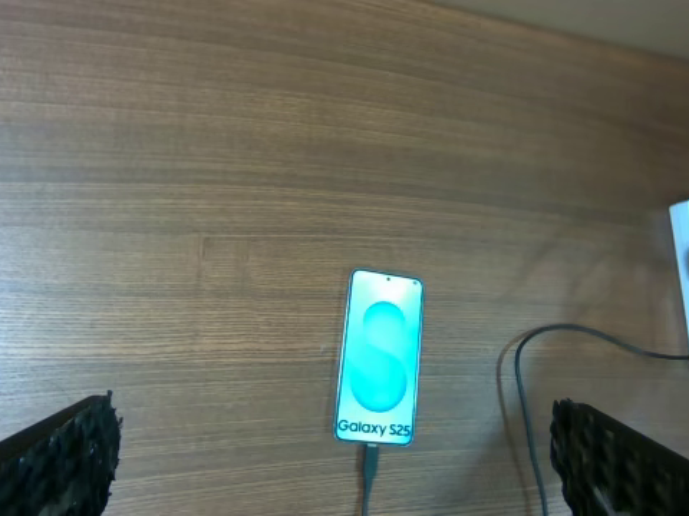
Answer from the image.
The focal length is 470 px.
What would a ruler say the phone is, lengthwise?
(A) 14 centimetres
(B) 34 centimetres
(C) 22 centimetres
(A) 14 centimetres

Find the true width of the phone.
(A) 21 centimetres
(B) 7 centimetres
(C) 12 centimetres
(B) 7 centimetres

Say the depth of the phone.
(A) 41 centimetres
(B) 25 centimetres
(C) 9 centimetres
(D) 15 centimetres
(A) 41 centimetres

